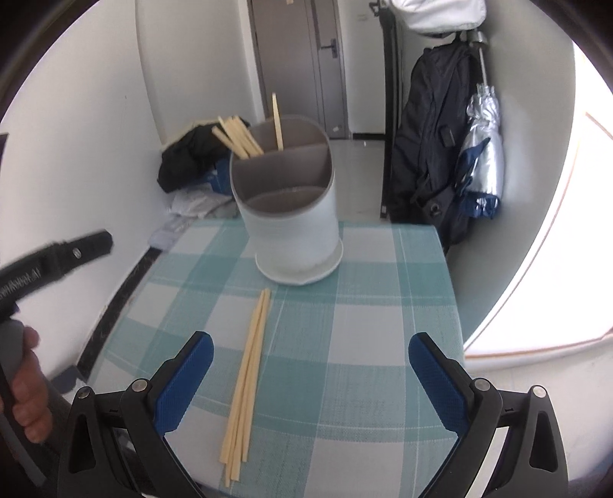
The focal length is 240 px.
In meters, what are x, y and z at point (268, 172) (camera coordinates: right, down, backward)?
(-0.050, -0.104, -0.244)

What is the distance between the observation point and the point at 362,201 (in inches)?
47.94

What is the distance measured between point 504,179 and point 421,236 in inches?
7.11

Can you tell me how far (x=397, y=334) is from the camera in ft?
0.731

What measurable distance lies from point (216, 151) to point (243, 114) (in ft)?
3.973

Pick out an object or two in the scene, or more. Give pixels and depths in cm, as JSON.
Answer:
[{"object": "holder", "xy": [290, 214], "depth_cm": 21.2}]

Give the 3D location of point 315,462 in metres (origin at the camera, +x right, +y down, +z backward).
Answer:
(0.002, 0.159, -0.142)

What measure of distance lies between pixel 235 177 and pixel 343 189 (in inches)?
46.62

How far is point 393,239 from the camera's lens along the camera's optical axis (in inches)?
12.95

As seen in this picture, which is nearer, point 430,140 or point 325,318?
point 325,318

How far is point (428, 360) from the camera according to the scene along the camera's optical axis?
84mm

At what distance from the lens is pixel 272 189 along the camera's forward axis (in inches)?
10.07

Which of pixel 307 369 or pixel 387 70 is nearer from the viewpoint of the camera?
pixel 307 369

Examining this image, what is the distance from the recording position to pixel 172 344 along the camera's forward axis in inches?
9.18

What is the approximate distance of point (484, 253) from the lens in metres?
0.353

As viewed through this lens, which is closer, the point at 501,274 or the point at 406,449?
the point at 406,449

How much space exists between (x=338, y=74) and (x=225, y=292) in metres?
2.323

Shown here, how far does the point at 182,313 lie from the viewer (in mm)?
267
